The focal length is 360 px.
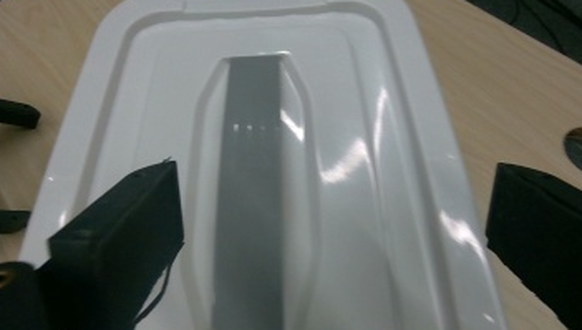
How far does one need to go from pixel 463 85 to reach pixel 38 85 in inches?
15.84

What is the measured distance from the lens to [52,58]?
14.30 inches

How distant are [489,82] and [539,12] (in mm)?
1198

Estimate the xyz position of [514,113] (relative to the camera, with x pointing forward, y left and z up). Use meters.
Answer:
(0.311, -0.199, 0.046)

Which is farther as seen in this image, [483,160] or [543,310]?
[483,160]

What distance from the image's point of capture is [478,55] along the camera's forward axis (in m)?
0.344

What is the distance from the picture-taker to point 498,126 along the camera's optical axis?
1.002 feet

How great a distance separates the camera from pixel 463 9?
14.76 inches

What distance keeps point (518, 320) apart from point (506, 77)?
215 mm

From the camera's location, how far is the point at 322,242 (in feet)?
0.720

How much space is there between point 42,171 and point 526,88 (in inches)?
16.98

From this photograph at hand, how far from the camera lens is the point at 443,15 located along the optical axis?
37.1cm

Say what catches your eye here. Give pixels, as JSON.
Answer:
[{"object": "flat grey handle", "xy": [252, 204]}, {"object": "white lid", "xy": [365, 161]}]

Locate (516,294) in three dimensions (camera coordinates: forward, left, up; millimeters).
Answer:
(243, -154, -88)

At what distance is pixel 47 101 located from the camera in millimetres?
338

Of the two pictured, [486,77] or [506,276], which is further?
[486,77]

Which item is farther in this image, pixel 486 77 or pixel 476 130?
pixel 486 77

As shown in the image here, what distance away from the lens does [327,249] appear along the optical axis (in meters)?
0.217
